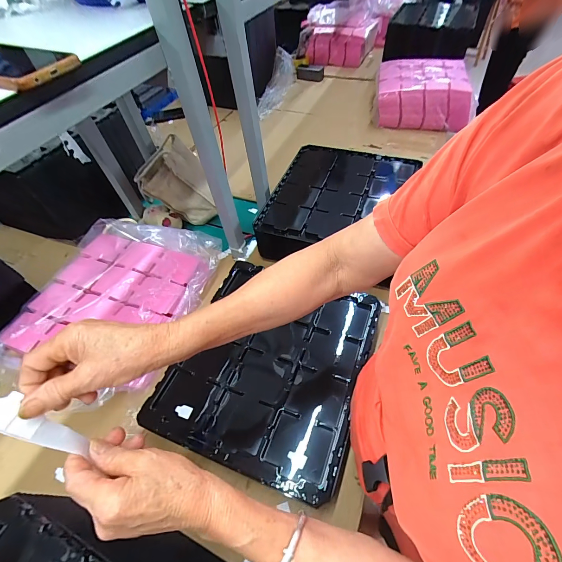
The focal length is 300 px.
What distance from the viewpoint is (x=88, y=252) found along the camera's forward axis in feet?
2.580

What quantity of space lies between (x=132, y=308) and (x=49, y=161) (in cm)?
41.5

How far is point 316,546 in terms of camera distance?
0.833 feet

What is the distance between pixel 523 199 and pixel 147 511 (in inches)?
13.99

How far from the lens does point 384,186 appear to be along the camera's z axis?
766mm

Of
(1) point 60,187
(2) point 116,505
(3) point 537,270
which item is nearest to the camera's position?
(3) point 537,270

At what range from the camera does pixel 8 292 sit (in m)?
0.713

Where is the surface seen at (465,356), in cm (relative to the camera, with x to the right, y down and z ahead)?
(13.0, 5.3, 20.4)

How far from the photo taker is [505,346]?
0.586 ft

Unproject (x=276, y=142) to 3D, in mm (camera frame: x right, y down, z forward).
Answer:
(-15, -507, 1117)

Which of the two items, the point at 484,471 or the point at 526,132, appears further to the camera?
the point at 526,132

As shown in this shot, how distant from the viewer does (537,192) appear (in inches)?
6.92

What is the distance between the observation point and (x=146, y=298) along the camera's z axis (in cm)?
64.3

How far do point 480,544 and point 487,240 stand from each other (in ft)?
0.587

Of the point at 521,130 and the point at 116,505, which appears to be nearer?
the point at 521,130

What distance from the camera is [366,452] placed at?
348mm

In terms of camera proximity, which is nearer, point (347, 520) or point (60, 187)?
point (347, 520)

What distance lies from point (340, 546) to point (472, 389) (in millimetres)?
188

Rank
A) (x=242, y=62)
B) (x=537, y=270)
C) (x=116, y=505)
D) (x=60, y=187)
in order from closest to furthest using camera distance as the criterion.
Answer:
(x=537, y=270) < (x=116, y=505) < (x=242, y=62) < (x=60, y=187)

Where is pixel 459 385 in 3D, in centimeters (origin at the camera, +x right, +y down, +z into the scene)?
(12.7, 7.4, 20.5)

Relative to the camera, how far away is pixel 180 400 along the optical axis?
53.8cm

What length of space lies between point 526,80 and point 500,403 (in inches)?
8.60

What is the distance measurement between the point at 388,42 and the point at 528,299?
5.281 feet
